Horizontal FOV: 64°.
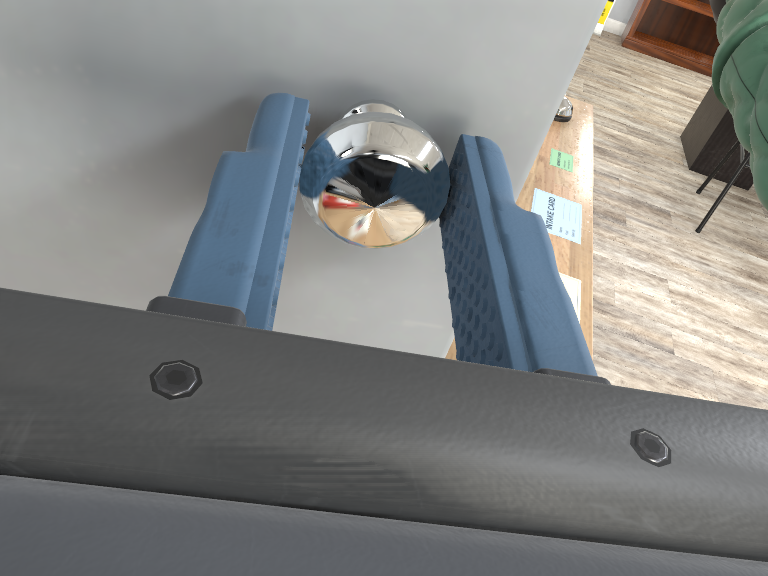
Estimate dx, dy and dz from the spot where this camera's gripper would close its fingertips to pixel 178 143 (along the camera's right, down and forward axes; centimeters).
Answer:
(-5.2, -0.5, 1.1)

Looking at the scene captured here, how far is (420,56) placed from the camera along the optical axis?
147 millimetres

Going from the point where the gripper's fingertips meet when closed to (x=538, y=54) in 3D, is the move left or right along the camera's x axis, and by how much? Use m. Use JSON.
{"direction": "right", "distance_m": 0.038}

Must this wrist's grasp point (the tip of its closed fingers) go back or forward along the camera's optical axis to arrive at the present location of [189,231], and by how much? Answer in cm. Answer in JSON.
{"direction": "forward", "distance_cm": 3.0}

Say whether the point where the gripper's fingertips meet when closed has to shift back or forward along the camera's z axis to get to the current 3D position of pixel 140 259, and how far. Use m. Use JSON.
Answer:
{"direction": "forward", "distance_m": 0.036}

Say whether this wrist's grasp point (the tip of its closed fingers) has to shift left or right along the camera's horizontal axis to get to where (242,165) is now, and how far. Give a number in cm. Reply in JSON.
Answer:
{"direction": "left", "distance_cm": 2.4}

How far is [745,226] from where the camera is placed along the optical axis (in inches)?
138.07

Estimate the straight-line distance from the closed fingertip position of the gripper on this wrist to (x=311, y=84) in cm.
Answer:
2.3

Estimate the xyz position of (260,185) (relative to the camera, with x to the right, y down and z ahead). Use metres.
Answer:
(-0.022, -0.018, 0.108)

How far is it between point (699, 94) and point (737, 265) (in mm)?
2675

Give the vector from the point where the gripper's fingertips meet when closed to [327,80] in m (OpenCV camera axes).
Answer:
(-0.012, -0.018, 0.001)

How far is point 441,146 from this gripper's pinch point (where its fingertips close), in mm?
22

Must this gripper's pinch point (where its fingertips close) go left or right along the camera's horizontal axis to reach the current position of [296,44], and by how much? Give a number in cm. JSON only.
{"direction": "left", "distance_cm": 1.9}

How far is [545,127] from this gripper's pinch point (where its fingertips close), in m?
0.046

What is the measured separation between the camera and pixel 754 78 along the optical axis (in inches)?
18.09

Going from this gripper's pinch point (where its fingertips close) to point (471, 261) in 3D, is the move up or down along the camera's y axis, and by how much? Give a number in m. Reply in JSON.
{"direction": "down", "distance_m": 0.028}

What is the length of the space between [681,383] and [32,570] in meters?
2.602

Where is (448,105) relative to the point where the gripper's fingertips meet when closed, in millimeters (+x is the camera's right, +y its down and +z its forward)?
(18, -13, 6)

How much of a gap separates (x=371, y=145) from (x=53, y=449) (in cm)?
9.2

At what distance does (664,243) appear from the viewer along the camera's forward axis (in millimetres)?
3132
